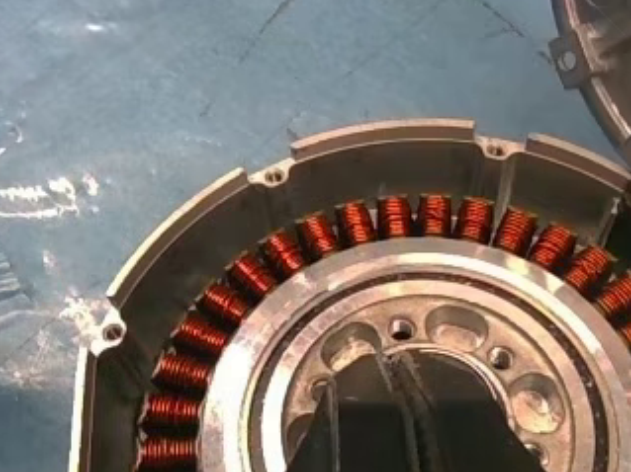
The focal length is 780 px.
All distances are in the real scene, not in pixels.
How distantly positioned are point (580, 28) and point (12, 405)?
11.5cm

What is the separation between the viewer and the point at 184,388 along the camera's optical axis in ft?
0.369

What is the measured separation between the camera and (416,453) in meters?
0.072

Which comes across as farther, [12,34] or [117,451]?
[12,34]

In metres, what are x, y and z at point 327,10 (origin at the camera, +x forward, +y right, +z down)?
(0.189, 0.003, -0.053)

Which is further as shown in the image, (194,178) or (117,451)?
(194,178)

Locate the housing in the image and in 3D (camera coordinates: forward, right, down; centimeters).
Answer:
(270, 409), at (10.7, -0.6, 2.4)

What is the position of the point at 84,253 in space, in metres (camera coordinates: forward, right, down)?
(0.158, -0.047, 0.004)

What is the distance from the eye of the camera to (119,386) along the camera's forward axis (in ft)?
0.373

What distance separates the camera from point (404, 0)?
0.189 meters

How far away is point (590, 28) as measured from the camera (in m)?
0.116

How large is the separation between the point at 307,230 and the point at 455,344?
28 millimetres

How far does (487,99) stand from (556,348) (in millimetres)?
79

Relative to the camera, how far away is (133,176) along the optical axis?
0.550 feet

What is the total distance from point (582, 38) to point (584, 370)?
48 mm

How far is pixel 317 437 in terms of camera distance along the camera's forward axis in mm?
78

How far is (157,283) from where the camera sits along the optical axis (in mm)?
119

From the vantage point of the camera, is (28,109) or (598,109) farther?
(28,109)
